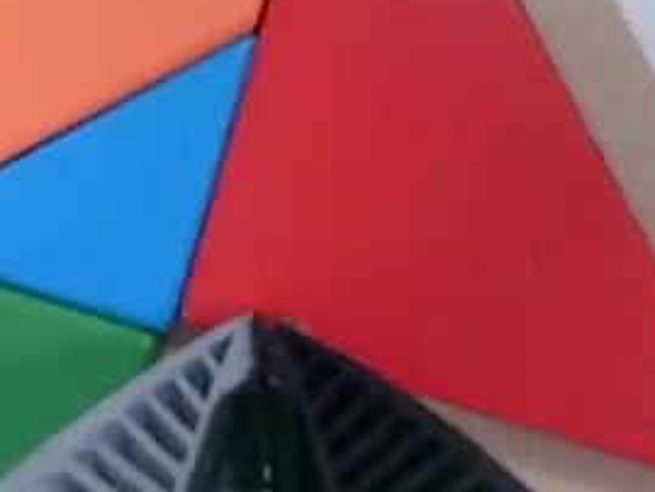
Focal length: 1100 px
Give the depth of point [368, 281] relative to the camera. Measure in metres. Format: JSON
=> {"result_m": 0.125}
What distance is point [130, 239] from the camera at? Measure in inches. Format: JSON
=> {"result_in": 4.9}
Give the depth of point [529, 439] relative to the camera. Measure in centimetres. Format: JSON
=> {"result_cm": 13.0}
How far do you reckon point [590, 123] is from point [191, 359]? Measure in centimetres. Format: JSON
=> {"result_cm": 5.1}
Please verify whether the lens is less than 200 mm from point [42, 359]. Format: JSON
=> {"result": true}
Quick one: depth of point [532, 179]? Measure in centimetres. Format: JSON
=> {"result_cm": 12.3}
